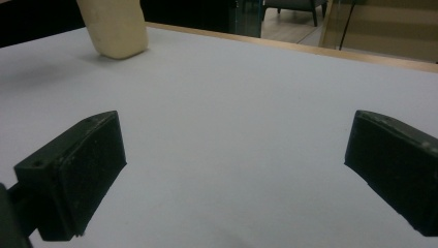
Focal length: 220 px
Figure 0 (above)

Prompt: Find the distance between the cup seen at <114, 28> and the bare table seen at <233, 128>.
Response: 286 mm

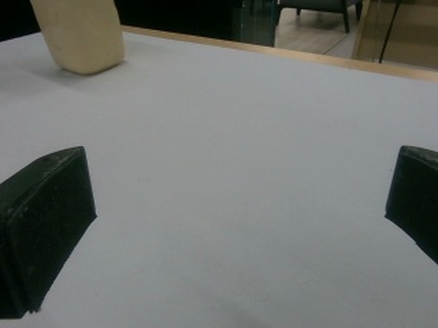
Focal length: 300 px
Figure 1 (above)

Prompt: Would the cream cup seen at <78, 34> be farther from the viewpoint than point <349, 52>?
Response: No

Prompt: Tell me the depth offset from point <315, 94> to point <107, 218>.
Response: -134 mm

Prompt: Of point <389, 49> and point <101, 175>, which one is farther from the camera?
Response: Point <389, 49>

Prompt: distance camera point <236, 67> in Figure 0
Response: 365 mm

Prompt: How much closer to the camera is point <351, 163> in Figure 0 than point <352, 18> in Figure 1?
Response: 3268 mm

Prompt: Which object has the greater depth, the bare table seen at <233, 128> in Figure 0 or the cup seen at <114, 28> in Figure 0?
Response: The cup

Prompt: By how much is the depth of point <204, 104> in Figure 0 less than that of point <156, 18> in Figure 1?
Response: 1135 mm

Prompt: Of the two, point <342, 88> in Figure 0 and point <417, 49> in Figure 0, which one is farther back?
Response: Point <417, 49> in Figure 0

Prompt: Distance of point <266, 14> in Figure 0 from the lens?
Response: 3764 mm

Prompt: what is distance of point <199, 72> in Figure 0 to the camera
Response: 354 mm

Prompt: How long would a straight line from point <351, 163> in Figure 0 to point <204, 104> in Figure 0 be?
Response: 205 mm

